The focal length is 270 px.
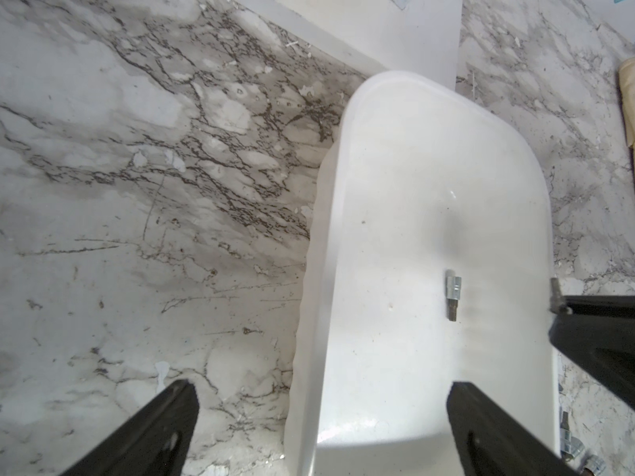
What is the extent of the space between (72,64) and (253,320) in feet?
0.540

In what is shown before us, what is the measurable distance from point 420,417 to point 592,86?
0.484 metres

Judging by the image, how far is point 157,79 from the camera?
0.161 m

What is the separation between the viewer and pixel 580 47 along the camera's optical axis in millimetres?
376

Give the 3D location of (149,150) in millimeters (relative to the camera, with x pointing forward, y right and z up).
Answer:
(154, -96, 47)

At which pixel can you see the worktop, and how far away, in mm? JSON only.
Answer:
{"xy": [79, 206], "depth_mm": 139}

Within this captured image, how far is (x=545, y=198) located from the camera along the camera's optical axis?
170 millimetres

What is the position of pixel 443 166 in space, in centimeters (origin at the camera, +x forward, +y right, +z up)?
(22.6, 10.6, 5.6)

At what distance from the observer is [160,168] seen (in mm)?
155

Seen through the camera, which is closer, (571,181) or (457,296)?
(457,296)

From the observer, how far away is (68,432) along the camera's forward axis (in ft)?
0.411

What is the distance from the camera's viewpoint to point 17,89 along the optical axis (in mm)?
136

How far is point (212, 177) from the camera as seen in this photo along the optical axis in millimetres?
165

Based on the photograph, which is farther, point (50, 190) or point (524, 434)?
point (50, 190)

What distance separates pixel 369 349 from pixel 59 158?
0.685 feet

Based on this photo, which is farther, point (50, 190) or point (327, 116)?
point (327, 116)

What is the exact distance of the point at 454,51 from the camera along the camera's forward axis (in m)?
0.247

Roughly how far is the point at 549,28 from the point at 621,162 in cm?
20.3
